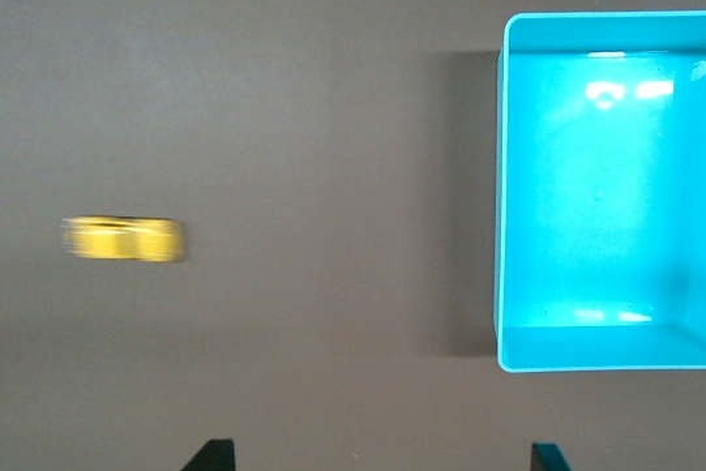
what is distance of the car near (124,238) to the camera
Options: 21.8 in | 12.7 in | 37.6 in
21.8 in
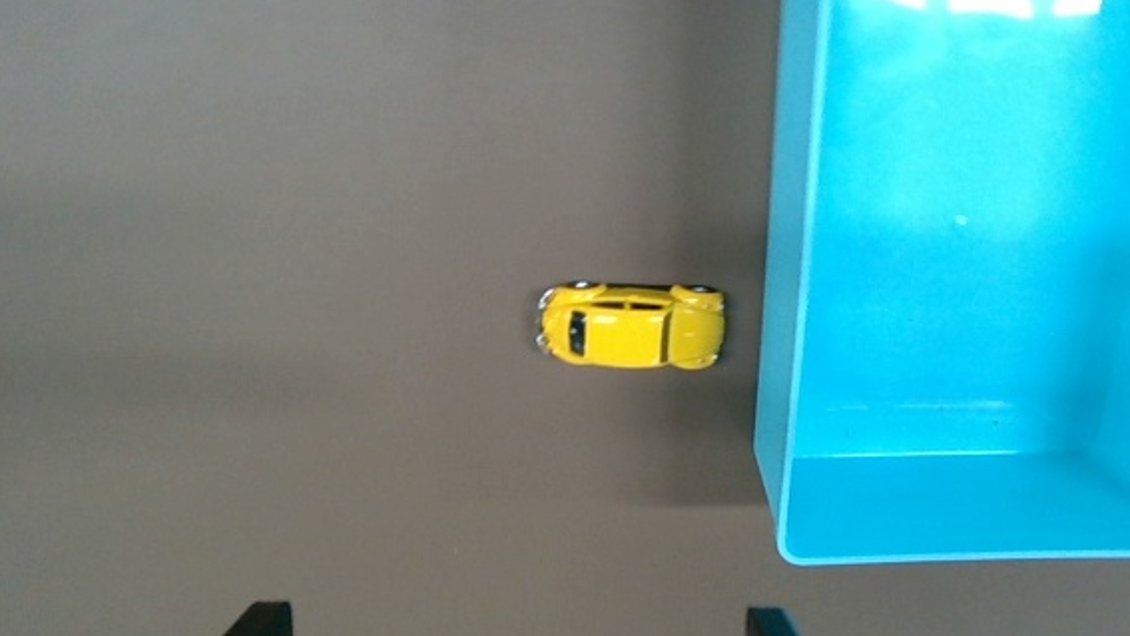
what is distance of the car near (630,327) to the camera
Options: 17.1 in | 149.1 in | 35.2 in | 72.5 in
17.1 in
